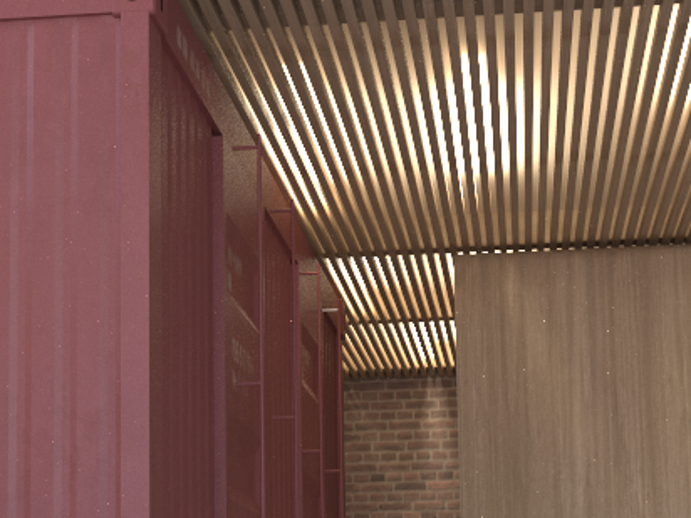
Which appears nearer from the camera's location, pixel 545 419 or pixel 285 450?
pixel 285 450

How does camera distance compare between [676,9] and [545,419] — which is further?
[545,419]

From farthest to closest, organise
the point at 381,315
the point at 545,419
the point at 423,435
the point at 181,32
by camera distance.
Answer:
the point at 423,435 > the point at 381,315 > the point at 545,419 > the point at 181,32

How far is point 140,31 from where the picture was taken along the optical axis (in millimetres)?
4794

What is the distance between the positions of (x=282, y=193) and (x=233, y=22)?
200 centimetres

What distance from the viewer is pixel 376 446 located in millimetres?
12187

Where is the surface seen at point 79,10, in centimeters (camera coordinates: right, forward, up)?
(-83, 484, 77)

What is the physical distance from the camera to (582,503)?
7963 mm

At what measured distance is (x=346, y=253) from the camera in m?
8.66

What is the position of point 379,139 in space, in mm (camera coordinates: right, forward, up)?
(174, 7476, 578)

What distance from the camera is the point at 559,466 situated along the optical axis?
8029mm

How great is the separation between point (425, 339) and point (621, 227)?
123 inches

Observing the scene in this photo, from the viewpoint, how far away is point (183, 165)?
17.3ft

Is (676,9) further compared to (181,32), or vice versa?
(676,9)

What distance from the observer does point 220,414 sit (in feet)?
18.1

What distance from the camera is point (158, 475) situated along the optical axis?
453 centimetres

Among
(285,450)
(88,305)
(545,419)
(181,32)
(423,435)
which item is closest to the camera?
(88,305)

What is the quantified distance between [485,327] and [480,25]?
8.14 feet

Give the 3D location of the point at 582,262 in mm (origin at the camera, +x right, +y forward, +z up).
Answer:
(1334, 8316, -22)

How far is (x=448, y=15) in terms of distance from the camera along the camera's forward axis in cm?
554

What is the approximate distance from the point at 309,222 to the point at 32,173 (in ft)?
13.5

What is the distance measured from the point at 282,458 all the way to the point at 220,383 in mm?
1590

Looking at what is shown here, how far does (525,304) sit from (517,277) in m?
0.16
